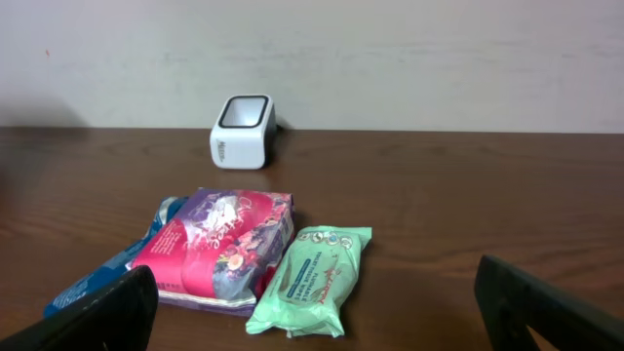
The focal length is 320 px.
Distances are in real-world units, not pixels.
Pixel <119, 123> and pixel <523, 89> are 0.797 meters apart.
Pixel <497, 326> and pixel <523, 89> differ in depth, and the closer of them is pixel <497, 326>.
From where the picture was taken, pixel <43, 200> is about 0.466 meters away.
Between pixel <302, 178> and pixel <482, 231>, the object deeper in the scene is pixel <302, 178>.
The estimated depth of pixel <329, 134> from the camera is 0.599 meters.
Looking through the camera, pixel <119, 123> is about 0.702 meters away.
Pixel <329, 134> and pixel <302, 178> are 0.162 meters apart.
